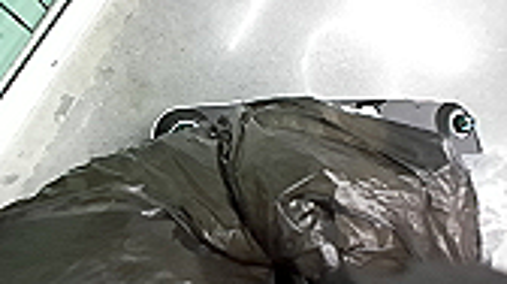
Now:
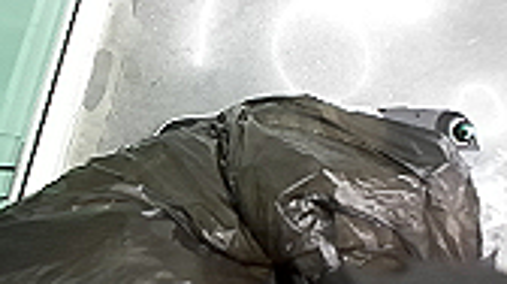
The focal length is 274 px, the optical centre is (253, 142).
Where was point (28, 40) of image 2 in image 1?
out of view
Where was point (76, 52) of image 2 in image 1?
out of view
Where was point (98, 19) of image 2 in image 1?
out of view
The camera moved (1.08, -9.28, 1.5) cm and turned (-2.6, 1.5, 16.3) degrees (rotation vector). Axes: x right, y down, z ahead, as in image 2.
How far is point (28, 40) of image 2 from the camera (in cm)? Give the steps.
Same point in image 1: out of view, so can't triangulate
Depth by eye ≈ 65.6 cm
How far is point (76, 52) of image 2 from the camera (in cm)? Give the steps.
Same point in image 1: out of view, so can't triangulate
Depth by eye ≈ 68.5 cm
